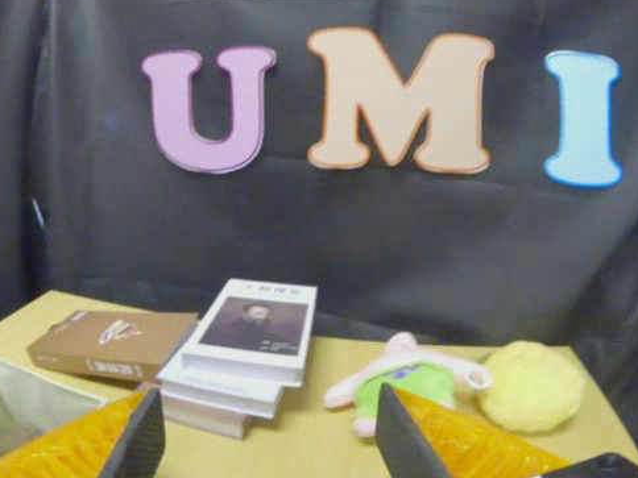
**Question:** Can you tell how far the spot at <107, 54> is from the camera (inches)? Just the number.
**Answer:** 35

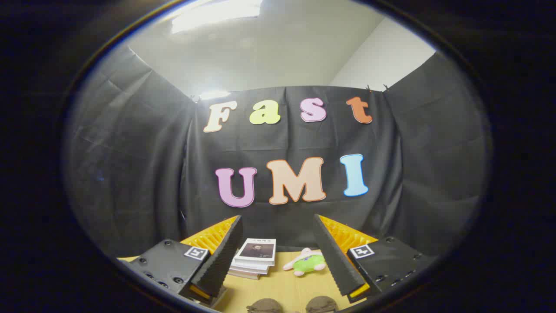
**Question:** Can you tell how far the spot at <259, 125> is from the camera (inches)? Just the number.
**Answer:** 40

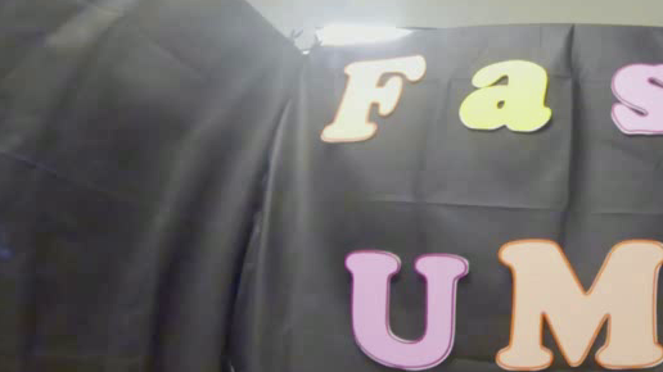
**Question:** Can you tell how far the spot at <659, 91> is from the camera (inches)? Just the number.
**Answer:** 32

